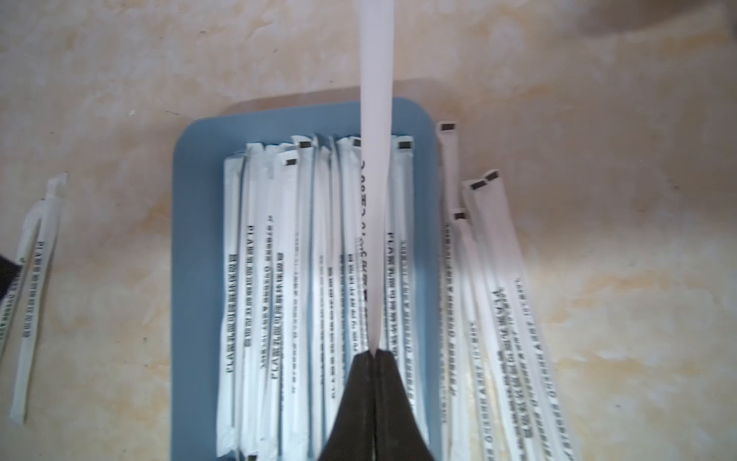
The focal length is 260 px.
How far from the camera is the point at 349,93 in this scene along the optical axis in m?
0.211

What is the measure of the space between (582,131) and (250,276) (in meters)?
0.262

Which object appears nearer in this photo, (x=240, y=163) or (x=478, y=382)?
(x=478, y=382)

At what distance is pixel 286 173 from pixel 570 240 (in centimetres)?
20.8

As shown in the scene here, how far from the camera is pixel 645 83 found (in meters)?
0.170

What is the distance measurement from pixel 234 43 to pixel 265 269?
194 mm

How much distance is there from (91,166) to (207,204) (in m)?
0.153

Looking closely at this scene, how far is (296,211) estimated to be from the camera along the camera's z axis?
20.4cm

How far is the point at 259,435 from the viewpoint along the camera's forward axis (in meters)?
0.200

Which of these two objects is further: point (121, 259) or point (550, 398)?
point (121, 259)

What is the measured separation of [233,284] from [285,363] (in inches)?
2.84

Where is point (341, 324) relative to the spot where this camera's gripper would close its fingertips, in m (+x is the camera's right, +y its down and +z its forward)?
(-0.020, 0.016, 0.097)

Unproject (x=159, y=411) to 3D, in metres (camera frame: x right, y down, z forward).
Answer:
(-0.184, 0.151, 0.228)

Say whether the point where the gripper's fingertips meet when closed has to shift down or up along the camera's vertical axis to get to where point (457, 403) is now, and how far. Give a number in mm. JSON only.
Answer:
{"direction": "down", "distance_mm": 63}

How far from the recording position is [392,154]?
188mm

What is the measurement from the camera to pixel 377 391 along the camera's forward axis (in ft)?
0.215

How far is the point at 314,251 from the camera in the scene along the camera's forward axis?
0.199 meters

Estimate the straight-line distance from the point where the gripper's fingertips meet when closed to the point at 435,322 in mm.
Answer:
102

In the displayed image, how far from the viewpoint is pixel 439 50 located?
0.198 m

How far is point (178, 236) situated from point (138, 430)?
6.88 inches

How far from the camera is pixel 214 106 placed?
236mm

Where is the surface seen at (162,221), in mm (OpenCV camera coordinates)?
(-191, -6, 240)

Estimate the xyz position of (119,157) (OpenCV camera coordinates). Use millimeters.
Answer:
(-245, -66, 255)

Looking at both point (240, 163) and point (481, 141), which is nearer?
point (481, 141)

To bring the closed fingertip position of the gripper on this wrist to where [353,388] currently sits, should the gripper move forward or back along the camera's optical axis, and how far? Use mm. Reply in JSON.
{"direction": "back", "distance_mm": 26}
